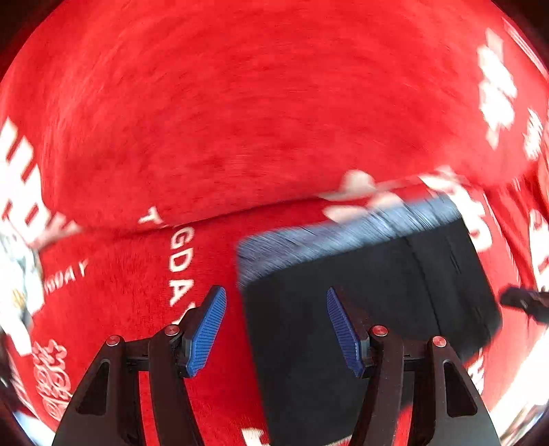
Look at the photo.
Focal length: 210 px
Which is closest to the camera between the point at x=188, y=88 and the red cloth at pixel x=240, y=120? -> the point at x=188, y=88
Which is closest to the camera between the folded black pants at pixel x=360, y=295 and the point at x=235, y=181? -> the folded black pants at pixel x=360, y=295
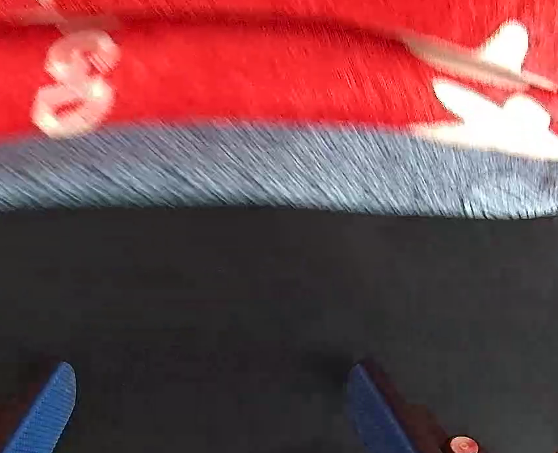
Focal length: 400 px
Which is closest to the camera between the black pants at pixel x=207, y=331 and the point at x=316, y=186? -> the black pants at pixel x=207, y=331
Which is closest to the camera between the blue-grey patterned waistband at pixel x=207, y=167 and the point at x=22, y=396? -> the point at x=22, y=396
